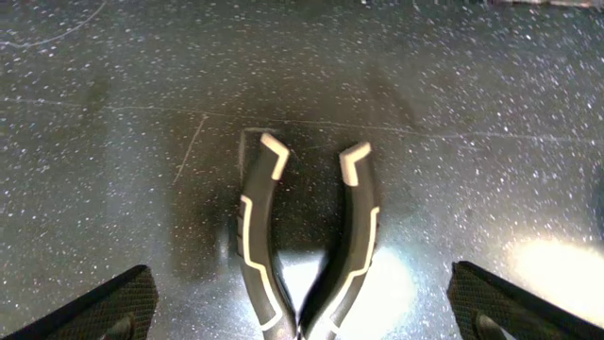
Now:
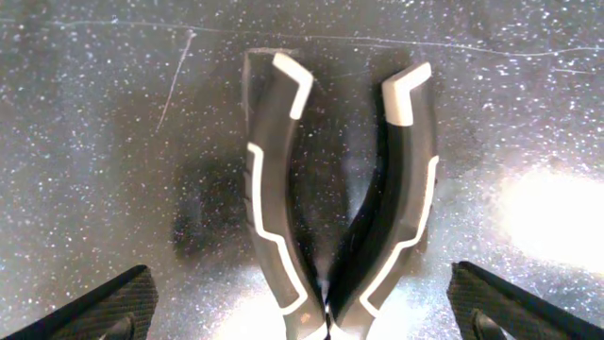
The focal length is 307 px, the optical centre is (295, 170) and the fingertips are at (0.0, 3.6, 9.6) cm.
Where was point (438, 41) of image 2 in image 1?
[379, 125]
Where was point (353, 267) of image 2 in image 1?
[319, 293]
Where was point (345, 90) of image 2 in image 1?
[314, 158]
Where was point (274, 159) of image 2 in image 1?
[259, 207]
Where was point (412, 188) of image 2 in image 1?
[360, 230]
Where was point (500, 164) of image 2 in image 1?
[430, 214]
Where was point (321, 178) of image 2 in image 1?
[296, 222]
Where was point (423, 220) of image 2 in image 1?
[369, 254]
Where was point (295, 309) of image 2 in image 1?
[272, 325]
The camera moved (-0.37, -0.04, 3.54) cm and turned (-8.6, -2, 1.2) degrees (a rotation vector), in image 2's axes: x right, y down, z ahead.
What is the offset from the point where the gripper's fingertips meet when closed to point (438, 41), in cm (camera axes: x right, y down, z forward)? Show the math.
In image 1: (379, 125)
Lens distortion: small
Corrected for the turn = (379, 125) rotated by (8.6, 2, -1.2) degrees = (392, 74)
Shift in x = 392 - 438 = -46 px
Pixels from centre = 392 - 295 = 97 px
Depth = (focal length × move right - pixels from centre × move ahead) / shift = (307 × (-0.37) - 97 × 3.54) / (-46) = (-113.59 - 343.38) / (-46) = -456.97 / (-46) = 9.9 cm
Right of the camera = (x - centre x) × depth / focal length = (438 - 295) × 9.9 / 307 = 4.6 cm
Down from the camera = (y - centre y) × depth / focal length = (41 - 170) × 9.9 / 307 = -4.2 cm
Offset = (right, down, depth) - fingertips = (4.6, -4.2, 9.9) - (0.0, 3.6, 9.6) = (4.6, -7.8, 0.3) cm
Between the fingers? no
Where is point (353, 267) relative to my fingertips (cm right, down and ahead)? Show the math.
In image 1: (319, 293)
Lens distortion: small
Corrected for the turn = (319, 293) rotated by (8.6, 2, -1.2) degrees = (330, 242)
Shift in y = 242 - 267 = -25 px
Pixels from centre = 242 - 170 = 72 px
Depth = (focal length × move down - pixels from centre × move ahead) / shift = (307 × (-0.04) - 72 × 3.54) / (-25) = (-12.28 - 254.88) / (-25) = -267.16 / (-25) = 10.7 cm
Right of the camera = (x - centre x) × depth / focal length = (353 - 295) × 10.7 / 307 = 2.0 cm
Down from the camera = (y - centre y) × depth / focal length = (267 - 170) × 10.7 / 307 = 3.4 cm
Offset = (right, down, depth) - fingertips = (2.0, 3.4, 10.7) - (0.0, 3.6, 9.6) = (2.0, -0.2, 1.1) cm
Between the fingers? maybe
